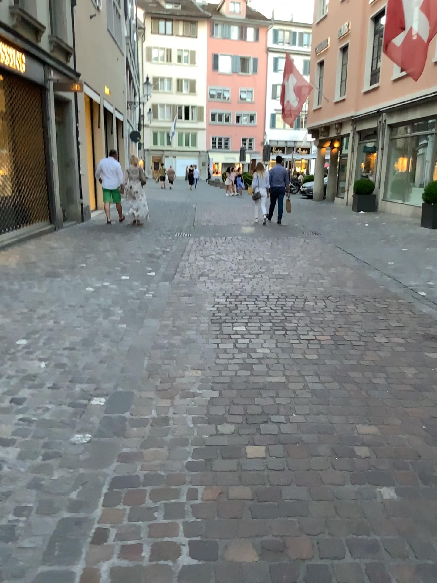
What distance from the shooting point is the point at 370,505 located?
6.19 feet

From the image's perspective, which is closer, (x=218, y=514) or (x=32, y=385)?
(x=218, y=514)

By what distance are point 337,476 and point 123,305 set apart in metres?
2.96

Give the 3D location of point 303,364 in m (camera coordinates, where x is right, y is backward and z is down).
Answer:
(0.58, -3.31, 0.54)

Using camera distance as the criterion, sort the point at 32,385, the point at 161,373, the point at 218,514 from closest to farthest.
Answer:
the point at 218,514 < the point at 32,385 < the point at 161,373

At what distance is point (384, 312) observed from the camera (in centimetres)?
457

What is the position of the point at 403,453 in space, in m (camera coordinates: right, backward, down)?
(0.85, -2.23, 0.77)

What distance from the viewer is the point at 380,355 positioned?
3.47 m

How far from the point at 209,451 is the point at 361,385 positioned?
1.17m

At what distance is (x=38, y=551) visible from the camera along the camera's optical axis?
169 cm

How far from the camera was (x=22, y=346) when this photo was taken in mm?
3531

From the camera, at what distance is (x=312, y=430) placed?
8.00 ft

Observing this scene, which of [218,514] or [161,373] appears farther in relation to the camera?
[161,373]

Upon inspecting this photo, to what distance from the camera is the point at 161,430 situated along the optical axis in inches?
97.5

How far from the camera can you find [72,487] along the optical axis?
2037mm

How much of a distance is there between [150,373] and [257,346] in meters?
0.88

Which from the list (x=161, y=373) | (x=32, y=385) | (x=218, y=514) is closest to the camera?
(x=218, y=514)

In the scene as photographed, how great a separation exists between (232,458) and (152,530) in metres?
0.55

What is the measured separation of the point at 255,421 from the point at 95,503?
930 mm

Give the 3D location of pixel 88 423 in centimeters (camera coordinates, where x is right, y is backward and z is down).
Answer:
(-68, -255, 73)

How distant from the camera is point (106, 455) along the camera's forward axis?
7.41 feet

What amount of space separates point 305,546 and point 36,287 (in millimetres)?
4000

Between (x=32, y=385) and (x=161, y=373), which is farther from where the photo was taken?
(x=161, y=373)
